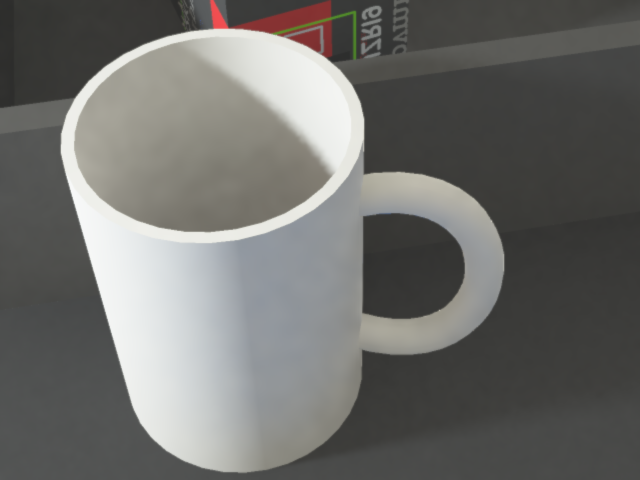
Question: Between the mug near (x=267, y=294) and the surface at (x=392, y=44), which is nearer the lens?
A) the mug near (x=267, y=294)
B) the surface at (x=392, y=44)
Answer: A

Question: Between the surface at (x=135, y=320) and the surface at (x=107, y=347), which is nearer the lens?
A) the surface at (x=135, y=320)
B) the surface at (x=107, y=347)
Answer: A

Question: I'd like the distance from the camera to the surface at (x=165, y=151).
A) 20.2 cm
B) 13.3 cm
C) 8.7 cm
D) 30.8 cm
Answer: D

Question: camera to the surface at (x=350, y=359) distance pls
A) 62.8 cm
B) 31.0 cm
C) 257.3 cm
D) 127.1 cm
Answer: B

Question: Checking: how far is the surface at (x=490, y=64) from my camera right now?
A) 53.7 cm
B) 31.5 cm
Answer: B

Question: What's the camera depth reading for the surface at (x=307, y=418)?
A) 30.8 cm
B) 61.9 cm
Answer: A

Question: The mug near (x=267, y=294) is how far from the surface at (x=307, y=418)?
A) 3.2 cm
B) 1.7 cm
C) 0.9 cm
D) 6.2 cm
Answer: D

Question: How long would a straight line from the surface at (x=392, y=44) to the surface at (x=135, y=320) be?
A) 30.4 cm
B) 56.3 cm
C) 16.4 cm
Answer: C

